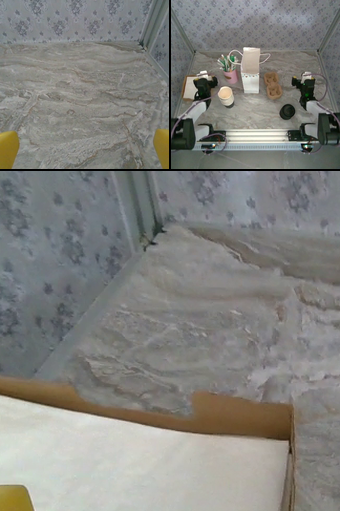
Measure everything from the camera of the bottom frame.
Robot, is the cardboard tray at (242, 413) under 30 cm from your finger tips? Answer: Yes.
